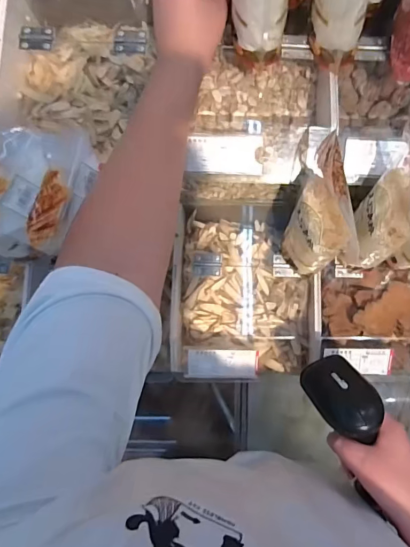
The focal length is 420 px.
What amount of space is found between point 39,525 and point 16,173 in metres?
0.328

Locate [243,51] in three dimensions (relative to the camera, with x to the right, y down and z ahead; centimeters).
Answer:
(4.7, -25.3, 48.4)

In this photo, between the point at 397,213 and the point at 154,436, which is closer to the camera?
the point at 397,213

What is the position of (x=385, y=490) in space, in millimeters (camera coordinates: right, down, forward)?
(175, 209, 377)

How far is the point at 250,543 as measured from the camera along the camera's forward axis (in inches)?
10.09

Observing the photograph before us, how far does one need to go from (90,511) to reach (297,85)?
1.813 feet

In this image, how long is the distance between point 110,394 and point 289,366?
338mm

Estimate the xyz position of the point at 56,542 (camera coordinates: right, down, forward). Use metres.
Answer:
(-0.074, 0.138, 0.217)

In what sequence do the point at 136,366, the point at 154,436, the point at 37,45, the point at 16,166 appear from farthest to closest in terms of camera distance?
the point at 154,436, the point at 37,45, the point at 16,166, the point at 136,366

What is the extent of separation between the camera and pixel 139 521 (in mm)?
244

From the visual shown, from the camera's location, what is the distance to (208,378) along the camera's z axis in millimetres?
571

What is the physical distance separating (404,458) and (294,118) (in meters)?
0.446

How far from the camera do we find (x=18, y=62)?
1.828 ft

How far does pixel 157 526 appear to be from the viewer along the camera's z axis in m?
0.247

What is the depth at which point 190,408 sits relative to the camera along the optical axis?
34.40 inches

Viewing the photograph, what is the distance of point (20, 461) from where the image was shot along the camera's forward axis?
25.0 centimetres

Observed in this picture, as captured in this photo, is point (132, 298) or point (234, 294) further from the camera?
point (234, 294)

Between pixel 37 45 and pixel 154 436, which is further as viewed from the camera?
pixel 154 436

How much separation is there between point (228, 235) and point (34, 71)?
332mm

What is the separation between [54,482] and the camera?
0.248 meters

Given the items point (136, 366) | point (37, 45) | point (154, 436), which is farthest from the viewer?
point (154, 436)

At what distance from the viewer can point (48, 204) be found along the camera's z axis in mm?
408

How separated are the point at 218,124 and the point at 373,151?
0.208m
